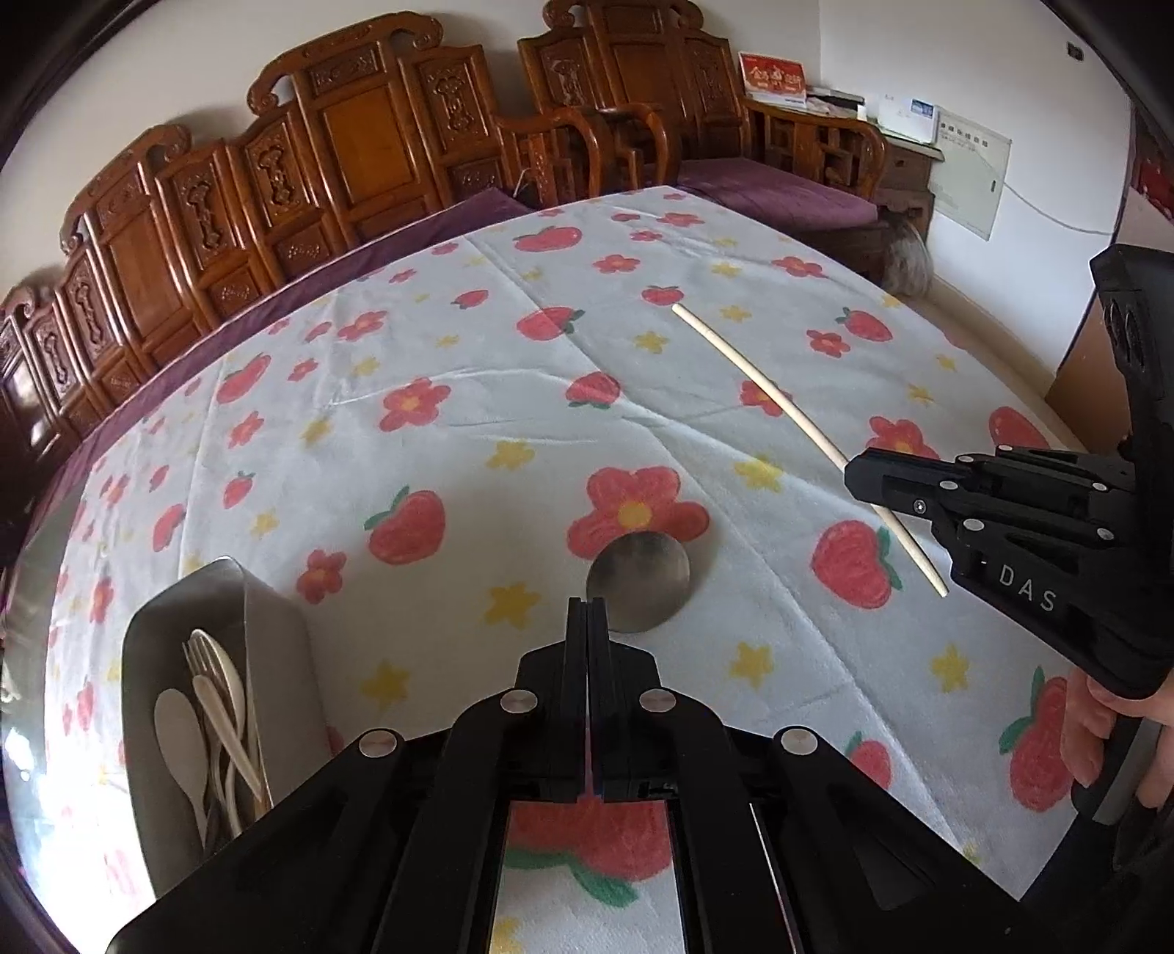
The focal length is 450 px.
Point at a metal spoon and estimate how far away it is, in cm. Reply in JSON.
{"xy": [637, 574], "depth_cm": 20.7}
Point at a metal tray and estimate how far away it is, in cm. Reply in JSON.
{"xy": [258, 627], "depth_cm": 15.8}
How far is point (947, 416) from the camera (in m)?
0.246
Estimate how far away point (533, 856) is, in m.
0.138
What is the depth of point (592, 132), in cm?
52.4
